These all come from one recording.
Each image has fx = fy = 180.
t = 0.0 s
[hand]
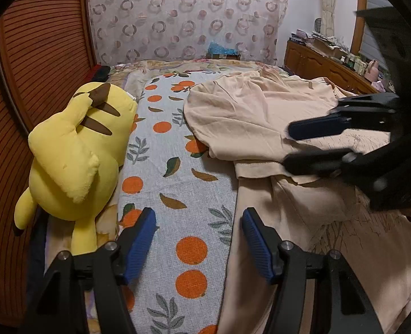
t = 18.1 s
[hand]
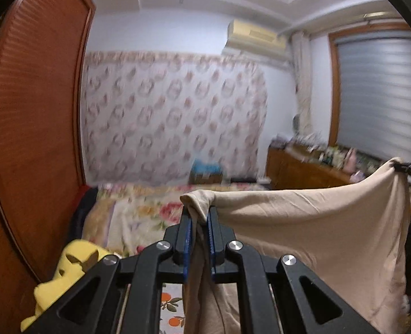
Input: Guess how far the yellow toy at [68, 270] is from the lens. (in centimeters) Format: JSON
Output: {"answer_cm": 28}
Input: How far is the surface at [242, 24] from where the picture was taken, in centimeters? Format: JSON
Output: {"answer_cm": 158}
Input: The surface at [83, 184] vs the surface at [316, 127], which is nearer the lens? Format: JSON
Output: {"answer": "surface at [83, 184]"}
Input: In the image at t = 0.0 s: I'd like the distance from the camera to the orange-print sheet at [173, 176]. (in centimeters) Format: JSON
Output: {"answer_cm": 15}
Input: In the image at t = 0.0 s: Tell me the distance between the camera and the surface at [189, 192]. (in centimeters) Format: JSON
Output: {"answer_cm": 14}
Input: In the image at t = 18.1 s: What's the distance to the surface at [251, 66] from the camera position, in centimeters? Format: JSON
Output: {"answer_cm": 192}
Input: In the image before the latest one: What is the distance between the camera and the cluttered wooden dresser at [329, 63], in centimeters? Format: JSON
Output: {"answer_cm": 117}
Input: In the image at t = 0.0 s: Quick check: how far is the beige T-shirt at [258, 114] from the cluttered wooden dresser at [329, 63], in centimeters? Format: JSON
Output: {"answer_cm": 180}
